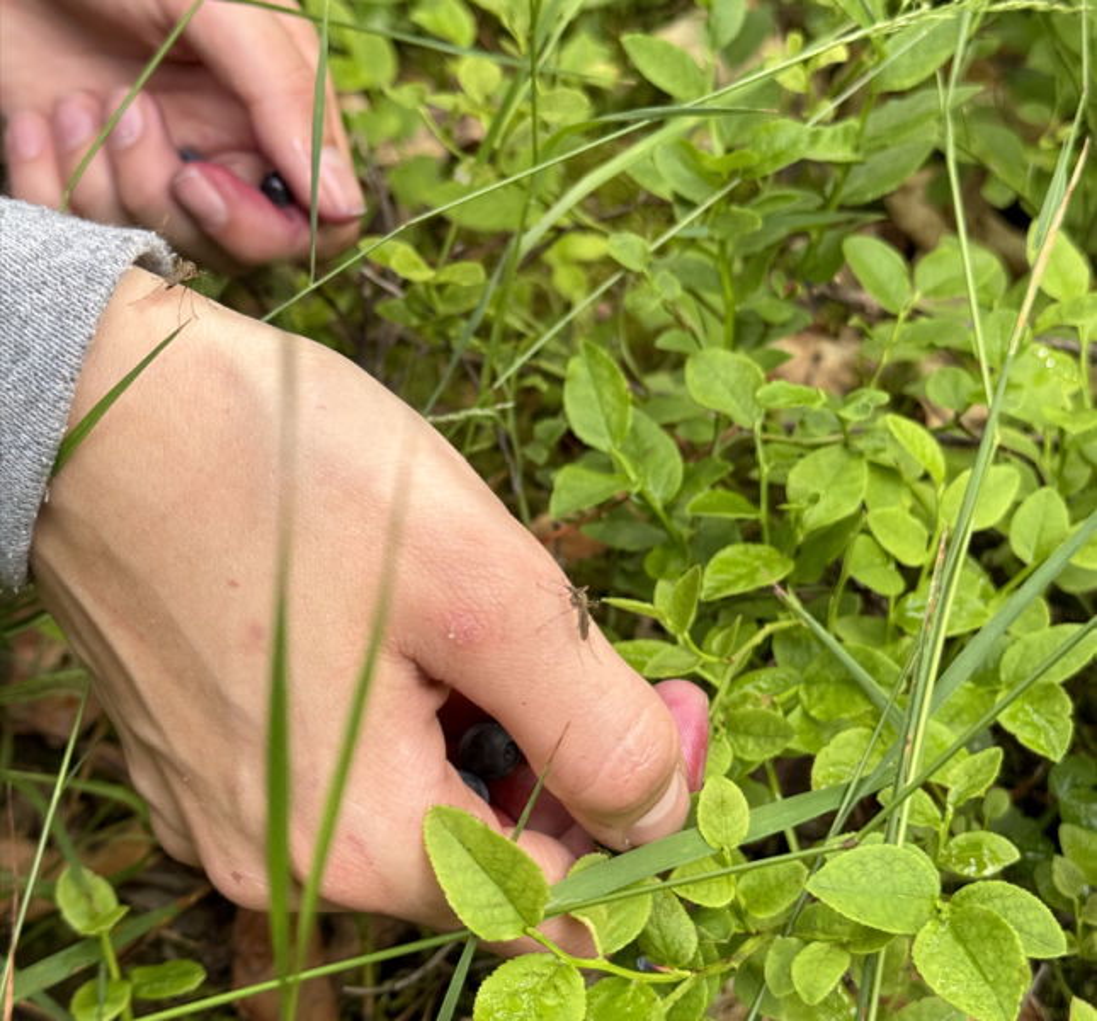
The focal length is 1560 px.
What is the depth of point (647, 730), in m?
0.23
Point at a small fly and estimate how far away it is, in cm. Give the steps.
Location: (575, 606)
Endpoints: (565, 582), (596, 657)
Size in the image = sqrt((596 - 565)^2 + (657 - 582)^2) = 81 px
True size: about 1.2 cm
Distance from the camera = focal length * true size / size in the image = 1560 * 1.2 / 81 = 23.1 cm
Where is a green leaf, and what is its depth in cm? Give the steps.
Location: (483, 875)
Endpoints: (429, 810), (528, 924)
Size in the image = sqrt((528 - 429)^2 + (924 - 810)^2) = 151 px
True size: about 2.0 cm
Distance from the camera = focal length * true size / size in the image = 1560 * 2.0 / 151 = 20.7 cm
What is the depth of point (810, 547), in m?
0.27
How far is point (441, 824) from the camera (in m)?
0.21
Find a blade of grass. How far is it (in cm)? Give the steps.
Location: (283, 695)
Endpoints: (283, 1011), (288, 337)
Size in the image = sqrt((288 - 283)^2 + (1011 - 337)^2) = 674 px
True size: about 7.5 cm
Distance from the camera = focal length * true size / size in the image = 1560 * 7.5 / 674 = 17.4 cm
